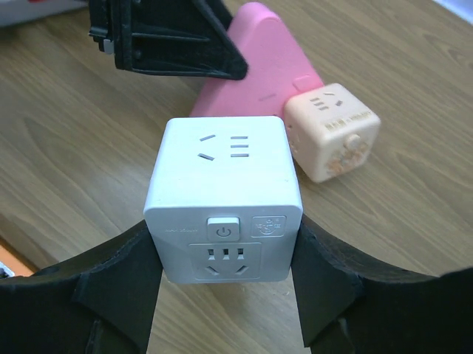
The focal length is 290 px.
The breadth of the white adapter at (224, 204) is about 57 millimeters.
